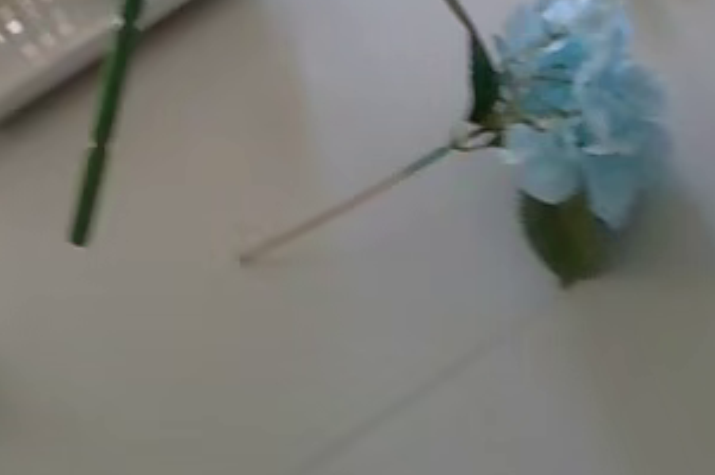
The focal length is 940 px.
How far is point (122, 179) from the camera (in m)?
0.753
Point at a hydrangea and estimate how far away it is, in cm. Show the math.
Pixel: (573, 98)
Endpoints: (505, 118), (661, 100)
Apparent span = sqrt((661 - 505)^2 + (118 - 100)^2) = 157 px
Physical span ≈ 8.6 cm
Depth = focal length * physical span / apparent span = 940 * 8.6 / 157 = 51.5 cm
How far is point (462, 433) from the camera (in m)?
0.485
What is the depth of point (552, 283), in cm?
52.7
